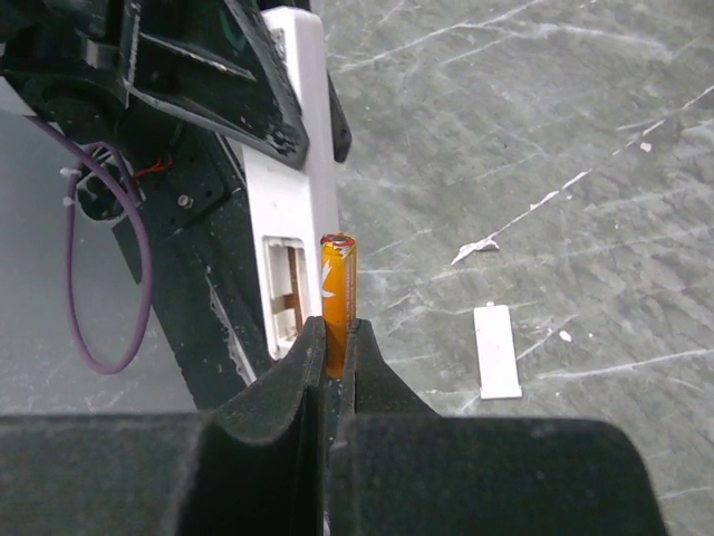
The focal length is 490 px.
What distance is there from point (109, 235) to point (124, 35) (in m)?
0.297

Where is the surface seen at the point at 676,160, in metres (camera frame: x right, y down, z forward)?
(0.215, -0.072, 0.322)

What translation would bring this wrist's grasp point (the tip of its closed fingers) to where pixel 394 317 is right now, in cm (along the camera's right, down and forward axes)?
(3.2, 1.8, 20.6)

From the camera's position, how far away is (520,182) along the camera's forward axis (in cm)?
35.0

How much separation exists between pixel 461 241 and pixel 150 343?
269mm

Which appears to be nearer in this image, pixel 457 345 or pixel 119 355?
pixel 457 345

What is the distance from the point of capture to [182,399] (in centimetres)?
38.7

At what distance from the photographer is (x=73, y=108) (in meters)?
0.334

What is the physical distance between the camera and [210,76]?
19.2 centimetres

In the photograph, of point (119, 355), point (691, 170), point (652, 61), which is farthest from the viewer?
point (119, 355)

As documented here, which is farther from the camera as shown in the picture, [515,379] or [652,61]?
[652,61]

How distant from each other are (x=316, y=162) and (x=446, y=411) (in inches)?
8.29

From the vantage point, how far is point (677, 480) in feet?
0.930

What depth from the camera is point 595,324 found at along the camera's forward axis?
0.315 metres

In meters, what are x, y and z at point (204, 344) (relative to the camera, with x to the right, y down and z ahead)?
(-0.123, 0.062, 0.390)

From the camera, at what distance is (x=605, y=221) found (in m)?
0.327

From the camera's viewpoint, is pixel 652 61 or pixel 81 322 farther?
pixel 81 322

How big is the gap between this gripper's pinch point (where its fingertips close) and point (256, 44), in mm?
108

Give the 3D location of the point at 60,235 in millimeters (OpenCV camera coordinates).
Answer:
(-285, -32, 464)

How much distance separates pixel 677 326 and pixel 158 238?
0.402 meters

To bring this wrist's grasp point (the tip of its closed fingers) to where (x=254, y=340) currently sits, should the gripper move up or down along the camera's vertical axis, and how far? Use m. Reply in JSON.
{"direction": "down", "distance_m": 0.039}

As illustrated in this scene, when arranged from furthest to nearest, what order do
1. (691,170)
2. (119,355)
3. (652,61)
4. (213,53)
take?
(119,355), (652,61), (691,170), (213,53)

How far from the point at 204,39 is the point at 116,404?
329 mm

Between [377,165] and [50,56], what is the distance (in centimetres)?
23.7

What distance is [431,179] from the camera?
37.1cm

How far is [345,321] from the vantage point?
0.452ft

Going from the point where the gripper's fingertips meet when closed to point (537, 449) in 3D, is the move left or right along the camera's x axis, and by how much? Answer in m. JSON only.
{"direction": "right", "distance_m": 0.017}
